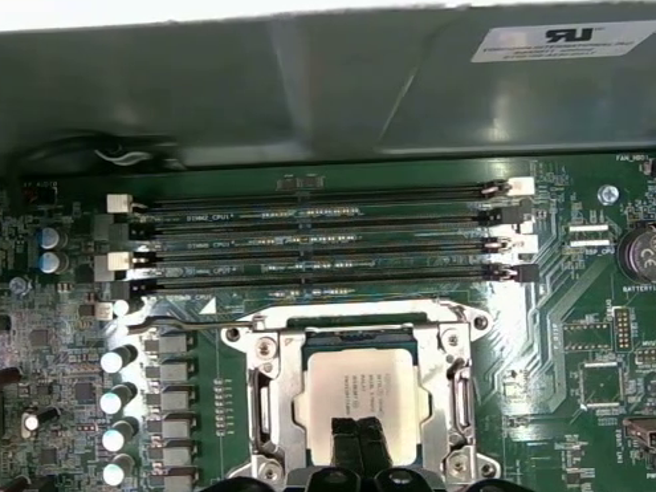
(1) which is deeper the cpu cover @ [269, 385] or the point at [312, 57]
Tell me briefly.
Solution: I think the cpu cover @ [269, 385].
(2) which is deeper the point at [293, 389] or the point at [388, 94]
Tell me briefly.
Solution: I think the point at [293, 389].
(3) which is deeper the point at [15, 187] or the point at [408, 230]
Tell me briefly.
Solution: I think the point at [408, 230].
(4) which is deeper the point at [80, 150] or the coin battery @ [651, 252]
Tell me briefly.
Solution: I think the coin battery @ [651, 252].
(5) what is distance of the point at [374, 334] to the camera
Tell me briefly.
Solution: Its depth is about 7.7 in.
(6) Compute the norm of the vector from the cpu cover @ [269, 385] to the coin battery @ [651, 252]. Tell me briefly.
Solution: Looks like 5.9 in.
